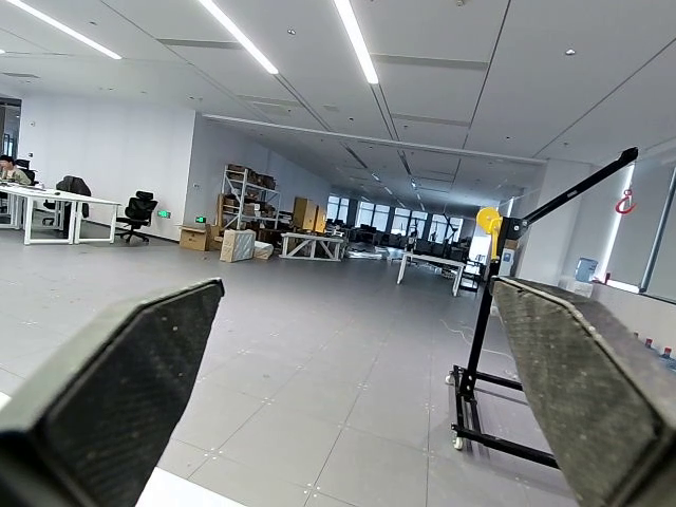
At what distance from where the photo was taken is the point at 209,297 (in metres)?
0.091

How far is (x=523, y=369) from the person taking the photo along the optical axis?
3.27 inches

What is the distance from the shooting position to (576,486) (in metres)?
0.062

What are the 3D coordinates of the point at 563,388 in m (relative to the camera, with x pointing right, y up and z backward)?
(0.045, -0.024, -0.067)

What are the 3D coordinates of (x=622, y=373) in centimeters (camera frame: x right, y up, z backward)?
(4.5, -1.7, -5.3)

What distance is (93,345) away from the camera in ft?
0.190

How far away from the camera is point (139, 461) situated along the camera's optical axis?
0.215 ft

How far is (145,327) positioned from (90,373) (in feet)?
0.040

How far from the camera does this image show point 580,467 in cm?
6.1

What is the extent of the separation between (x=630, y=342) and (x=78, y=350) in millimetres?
99

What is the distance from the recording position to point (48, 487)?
5.0 centimetres

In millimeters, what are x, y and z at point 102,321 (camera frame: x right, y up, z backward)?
(-48, -10, -63)

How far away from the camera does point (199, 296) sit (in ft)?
0.278

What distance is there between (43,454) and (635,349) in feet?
0.323

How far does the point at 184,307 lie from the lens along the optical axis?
7.8 centimetres

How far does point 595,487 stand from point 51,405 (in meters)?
0.093

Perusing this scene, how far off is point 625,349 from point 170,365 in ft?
0.299
